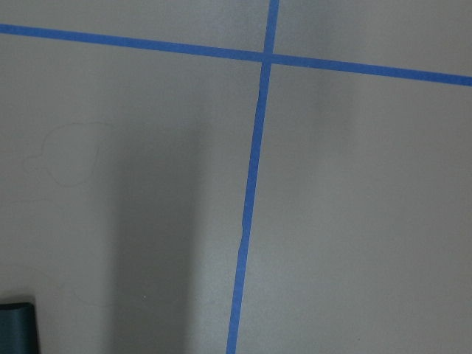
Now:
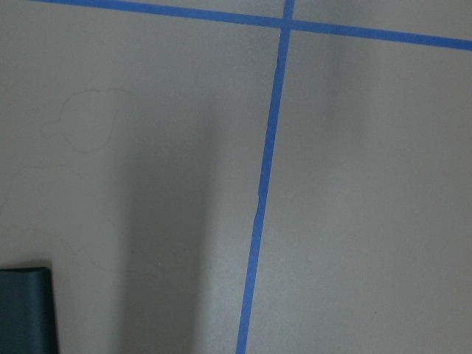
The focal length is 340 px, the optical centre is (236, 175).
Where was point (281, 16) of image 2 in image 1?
[262, 50]
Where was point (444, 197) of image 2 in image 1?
[423, 225]
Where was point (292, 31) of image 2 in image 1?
[273, 65]
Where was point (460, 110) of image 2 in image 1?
[436, 141]
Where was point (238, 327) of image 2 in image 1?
out of view
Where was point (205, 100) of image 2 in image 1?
[188, 133]
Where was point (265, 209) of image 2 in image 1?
[250, 240]
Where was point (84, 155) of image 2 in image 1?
[67, 189]
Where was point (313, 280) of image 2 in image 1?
[298, 309]
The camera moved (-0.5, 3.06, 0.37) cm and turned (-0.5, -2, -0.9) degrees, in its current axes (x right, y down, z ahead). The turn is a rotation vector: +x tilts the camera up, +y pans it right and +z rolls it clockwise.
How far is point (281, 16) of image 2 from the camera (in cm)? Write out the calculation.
Match in image 1: (262, 50)
Lens distortion: small
With the camera's turn undone = (262, 50) rotated by (0.5, 2, 0.9) degrees = (276, 47)
Disparity in y = 47 - 16 = 31 px
Pixels from centre = 47 - 175 = -128 px
Depth = (focal length * move down - pixels from centre * move ahead) / disparity = (340 * 3.06 - (-128) * 0.37) / 31 = (1040.4 - (-47.36)) / 31 = 1087.76 / 31 = 35.1 cm
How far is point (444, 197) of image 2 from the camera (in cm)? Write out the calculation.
Match in image 1: (423, 225)
Lens distortion: small
With the camera's turn undone = (423, 225) rotated by (0.5, 2, 0.9) degrees = (438, 226)
Disparity in y = 226 - 197 = 29 px
Pixels from centre = 226 - 175 = 51 px
Depth = (focal length * move down - pixels from centre * move ahead) / disparity = (340 * 3.06 - 51 * 0.37) / 29 = (1040.4 - 18.87) / 29 = 1021.53 / 29 = 35.2 cm
